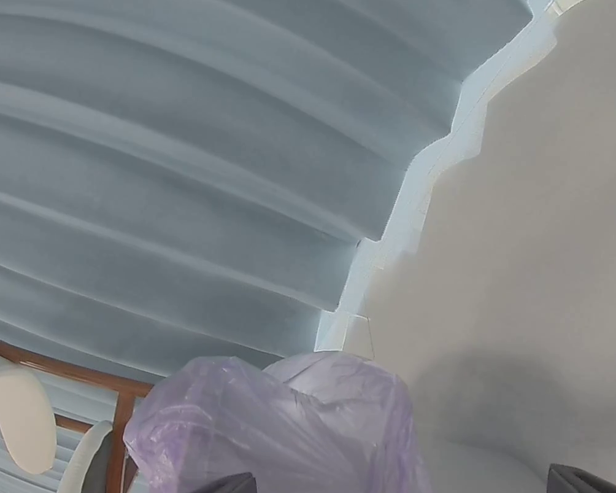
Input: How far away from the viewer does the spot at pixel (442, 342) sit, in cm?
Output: 34.4
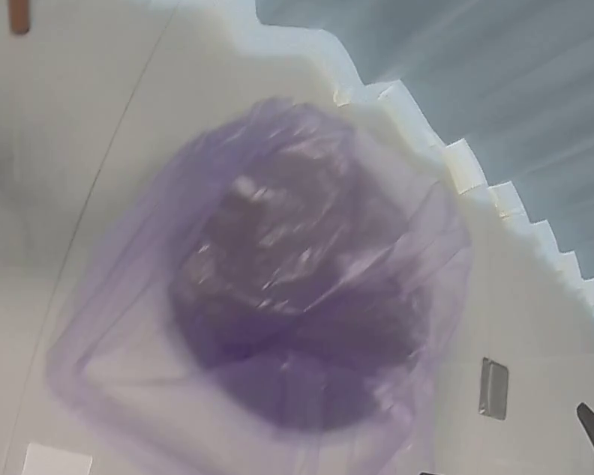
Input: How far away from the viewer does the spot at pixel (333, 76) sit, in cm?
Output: 75.0
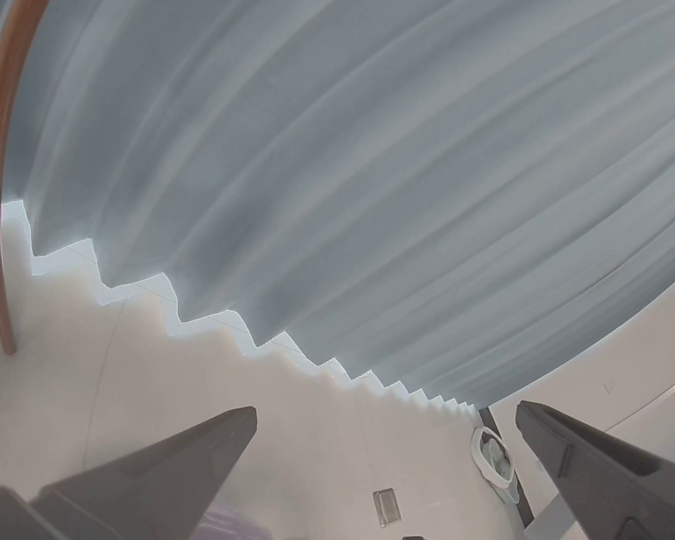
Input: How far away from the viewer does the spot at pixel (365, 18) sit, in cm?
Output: 29.9
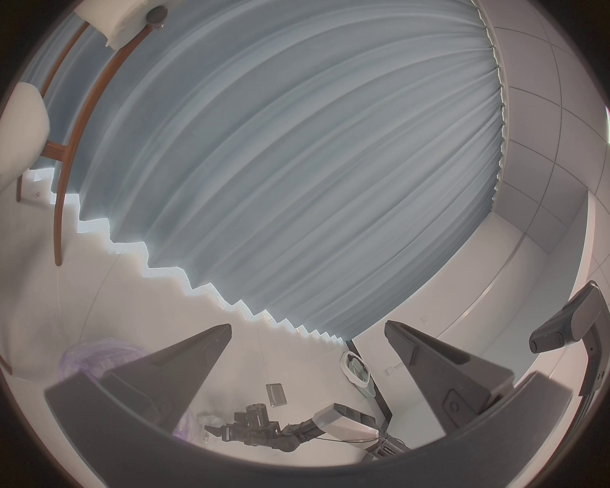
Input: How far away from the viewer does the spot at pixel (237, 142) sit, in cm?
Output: 46.8
